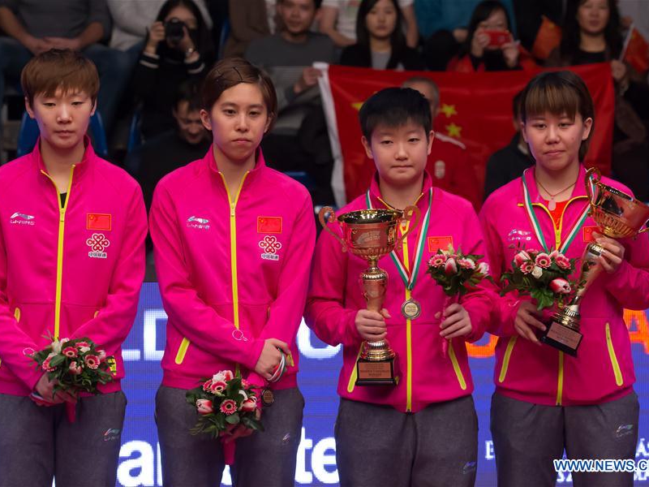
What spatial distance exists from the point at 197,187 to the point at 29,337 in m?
0.89

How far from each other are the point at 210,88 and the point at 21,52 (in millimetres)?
7789

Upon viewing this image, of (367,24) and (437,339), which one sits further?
(367,24)

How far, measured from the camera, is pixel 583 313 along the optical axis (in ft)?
27.2

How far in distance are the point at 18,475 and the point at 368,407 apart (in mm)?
1309

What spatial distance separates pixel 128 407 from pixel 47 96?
257 cm

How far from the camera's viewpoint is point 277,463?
782 cm

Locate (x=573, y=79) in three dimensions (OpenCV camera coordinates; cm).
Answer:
(97, -64, 846)

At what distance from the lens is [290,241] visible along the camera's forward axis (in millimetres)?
8171

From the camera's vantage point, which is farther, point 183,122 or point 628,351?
point 183,122

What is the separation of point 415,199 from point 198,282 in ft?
3.03

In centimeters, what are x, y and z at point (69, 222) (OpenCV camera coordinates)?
(-95, -8, 801)

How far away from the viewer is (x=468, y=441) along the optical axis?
7.92m

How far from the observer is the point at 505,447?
26.9ft

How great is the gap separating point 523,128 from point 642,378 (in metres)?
2.12

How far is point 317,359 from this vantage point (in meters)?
10.3

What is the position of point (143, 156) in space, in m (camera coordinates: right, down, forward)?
(-1.17, -0.56, 13.94)

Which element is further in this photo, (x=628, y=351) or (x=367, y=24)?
(x=367, y=24)

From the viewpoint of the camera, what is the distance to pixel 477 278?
7.70 metres

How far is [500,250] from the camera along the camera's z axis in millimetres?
8534

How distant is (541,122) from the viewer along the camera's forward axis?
8409 mm
